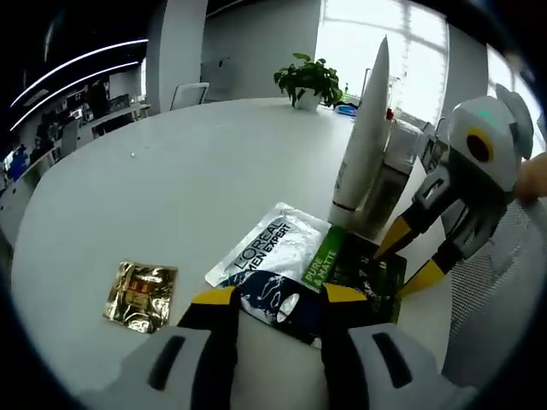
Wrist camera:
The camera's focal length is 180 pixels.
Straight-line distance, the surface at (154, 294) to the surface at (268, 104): 102.7 centimetres.
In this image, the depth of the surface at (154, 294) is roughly 10.6 centimetres.
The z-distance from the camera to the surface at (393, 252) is 14.2 centimetres.
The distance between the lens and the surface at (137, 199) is 19.0 centimetres.
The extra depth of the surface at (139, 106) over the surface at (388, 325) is 148.9 centimetres.
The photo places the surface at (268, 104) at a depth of 91.0 centimetres.
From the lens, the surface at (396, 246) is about 13.8 centimetres away.
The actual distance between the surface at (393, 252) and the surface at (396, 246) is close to 0.8 centimetres.
